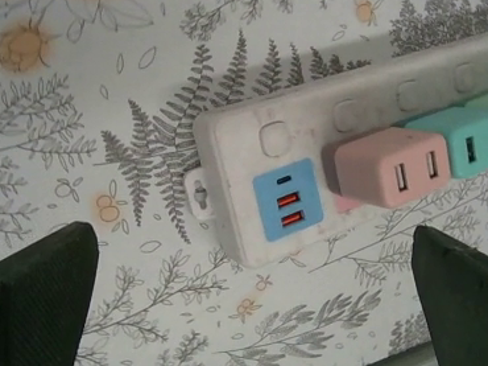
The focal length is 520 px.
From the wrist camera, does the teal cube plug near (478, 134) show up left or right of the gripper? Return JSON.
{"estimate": "right"}
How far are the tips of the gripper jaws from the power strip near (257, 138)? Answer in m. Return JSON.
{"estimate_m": 0.100}
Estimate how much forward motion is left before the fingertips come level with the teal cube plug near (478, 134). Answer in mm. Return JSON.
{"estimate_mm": 87}
